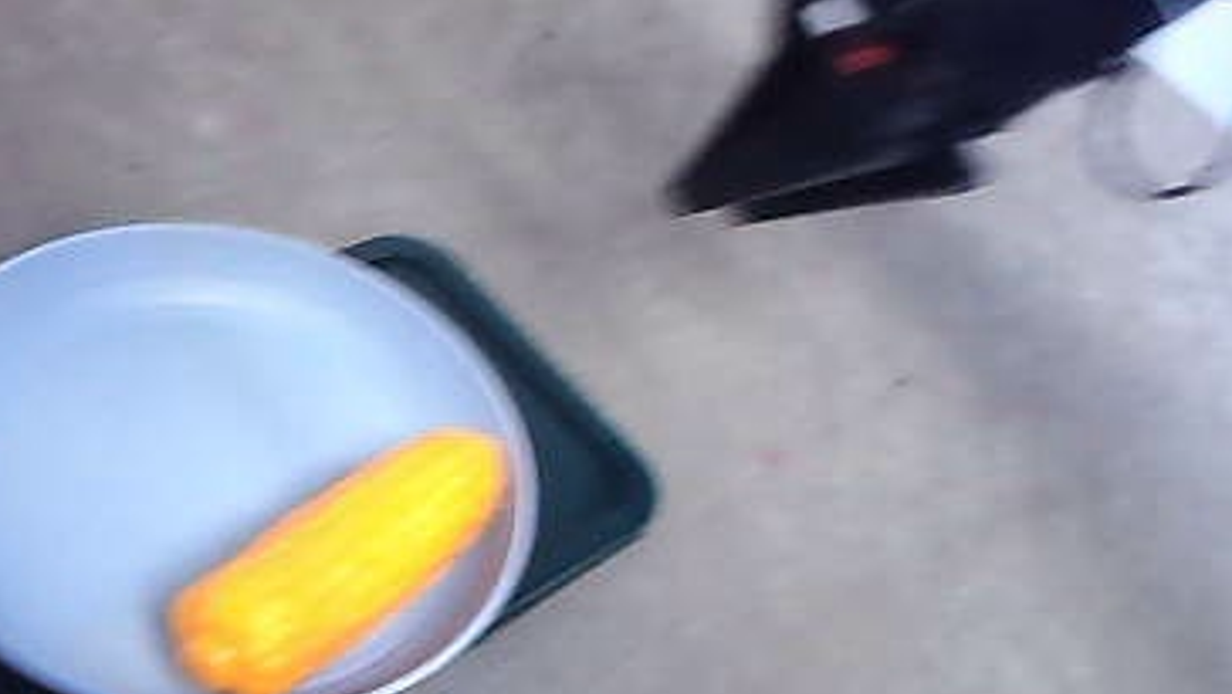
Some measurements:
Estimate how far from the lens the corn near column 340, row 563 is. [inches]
19.8 in
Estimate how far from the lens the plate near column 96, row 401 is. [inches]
21.4 in
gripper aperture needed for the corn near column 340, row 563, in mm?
50 mm
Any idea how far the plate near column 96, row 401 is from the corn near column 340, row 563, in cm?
11.6 cm
